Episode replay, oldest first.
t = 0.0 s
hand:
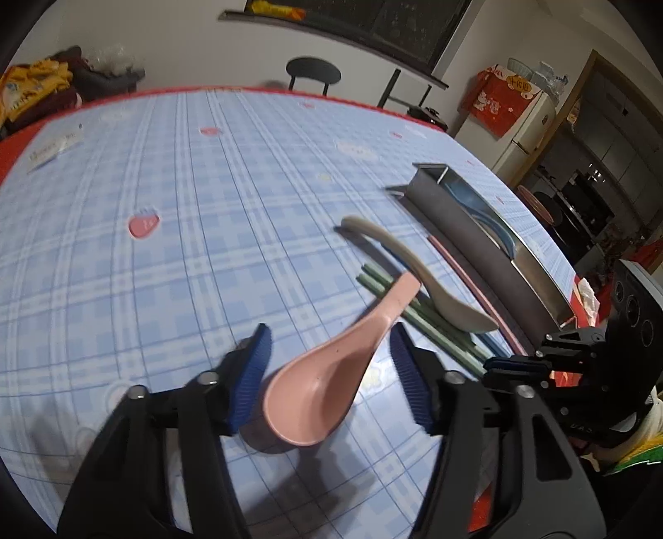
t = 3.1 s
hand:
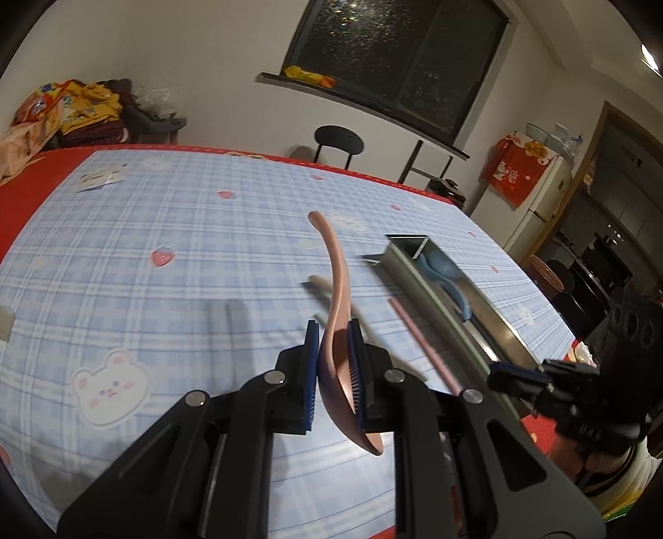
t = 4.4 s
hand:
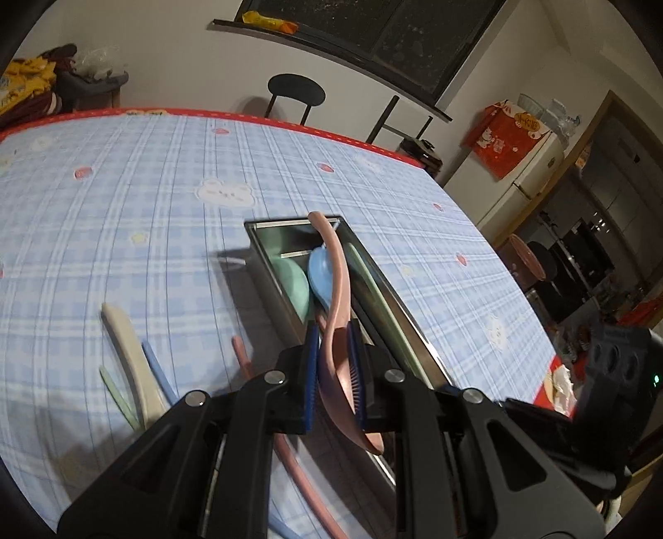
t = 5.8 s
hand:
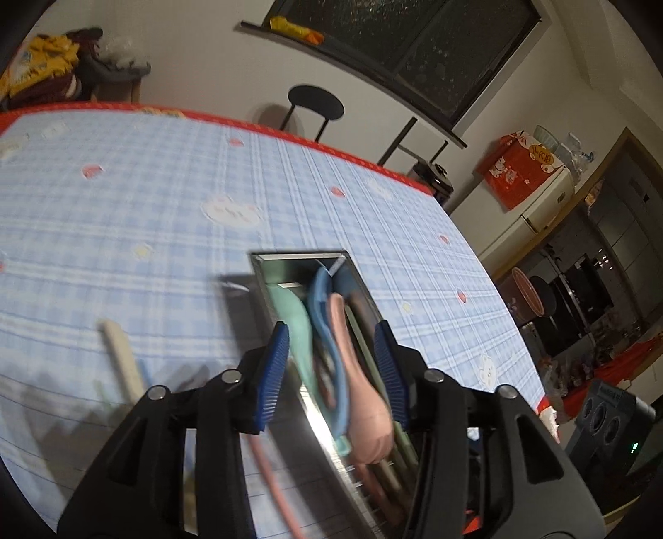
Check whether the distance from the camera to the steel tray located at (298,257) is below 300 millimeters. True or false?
true

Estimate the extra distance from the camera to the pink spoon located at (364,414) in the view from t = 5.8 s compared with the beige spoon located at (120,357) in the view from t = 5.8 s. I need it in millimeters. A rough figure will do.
53

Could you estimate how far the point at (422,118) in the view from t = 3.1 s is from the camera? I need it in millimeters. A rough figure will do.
1476

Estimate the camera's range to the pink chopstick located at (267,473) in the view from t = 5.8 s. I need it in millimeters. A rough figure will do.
119

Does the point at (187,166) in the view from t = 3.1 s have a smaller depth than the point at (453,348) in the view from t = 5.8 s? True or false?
false

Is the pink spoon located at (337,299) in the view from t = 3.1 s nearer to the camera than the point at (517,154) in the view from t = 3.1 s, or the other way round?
pink spoon located at (337,299) in the view from t = 3.1 s

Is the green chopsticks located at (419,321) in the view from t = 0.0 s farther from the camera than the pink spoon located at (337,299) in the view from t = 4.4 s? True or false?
true

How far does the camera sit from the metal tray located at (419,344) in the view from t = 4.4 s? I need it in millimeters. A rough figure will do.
183

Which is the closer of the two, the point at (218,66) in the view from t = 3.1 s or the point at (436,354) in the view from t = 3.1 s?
point at (436,354) in the view from t = 3.1 s

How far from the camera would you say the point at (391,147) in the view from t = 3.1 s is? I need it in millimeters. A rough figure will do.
1420

